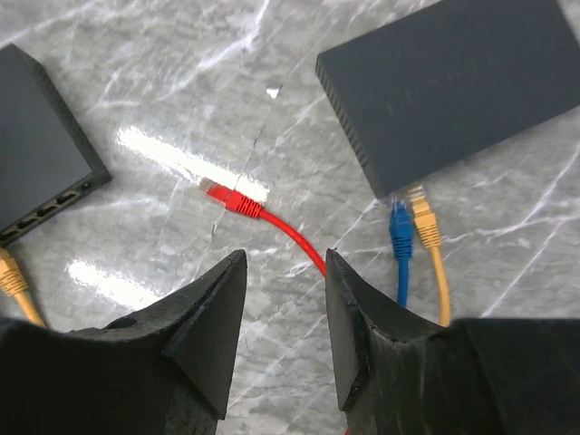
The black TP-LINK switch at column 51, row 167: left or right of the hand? left
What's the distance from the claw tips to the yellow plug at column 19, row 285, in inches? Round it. 8
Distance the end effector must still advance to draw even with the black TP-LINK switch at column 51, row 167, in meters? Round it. 0.08
